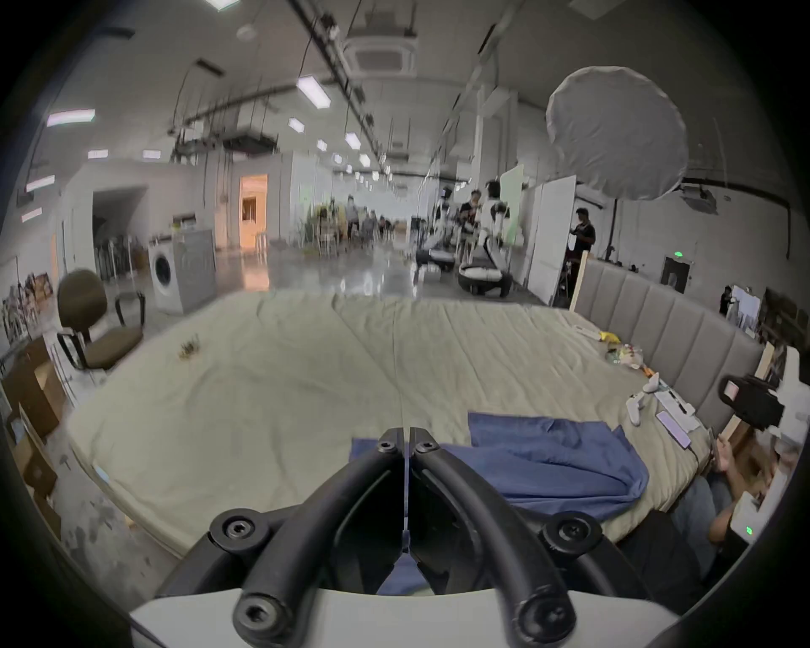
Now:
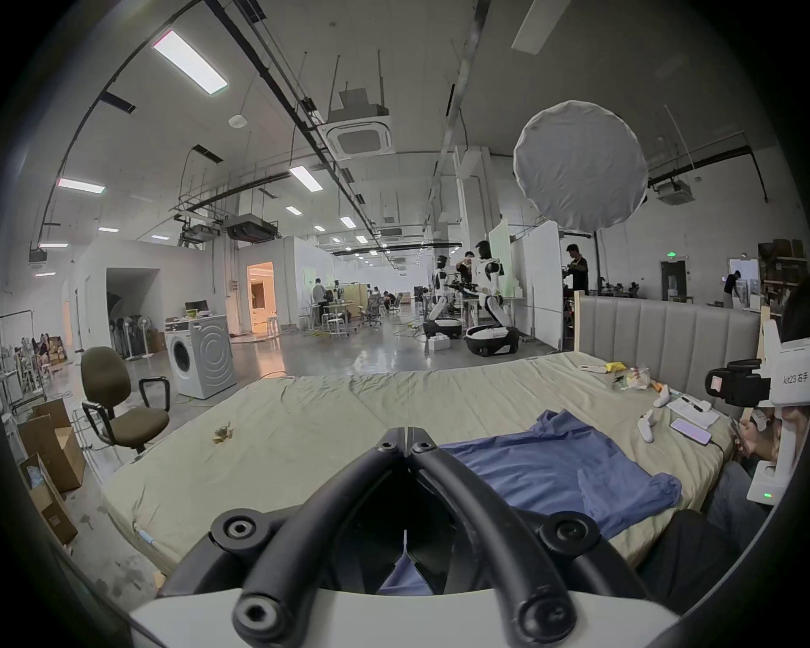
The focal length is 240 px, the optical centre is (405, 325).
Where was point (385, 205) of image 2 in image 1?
[395, 129]
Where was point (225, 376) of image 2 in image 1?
[206, 289]
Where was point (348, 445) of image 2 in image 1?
[323, 366]
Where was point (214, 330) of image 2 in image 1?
[199, 244]
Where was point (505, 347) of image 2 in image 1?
[496, 290]
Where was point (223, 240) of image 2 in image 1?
[217, 153]
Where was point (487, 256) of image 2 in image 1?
[496, 196]
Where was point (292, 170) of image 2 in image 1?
[301, 82]
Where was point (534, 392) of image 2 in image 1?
[526, 340]
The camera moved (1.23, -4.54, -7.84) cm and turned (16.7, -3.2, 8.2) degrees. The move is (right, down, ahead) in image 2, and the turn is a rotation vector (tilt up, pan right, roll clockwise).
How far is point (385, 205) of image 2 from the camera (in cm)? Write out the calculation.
Same point in image 1: (395, 129)
Lens distortion: too large to triangulate
Depth ≈ 777.7 cm
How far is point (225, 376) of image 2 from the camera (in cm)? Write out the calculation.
Same point in image 1: (206, 289)
Lens distortion: too large to triangulate
Depth ≈ 220.0 cm
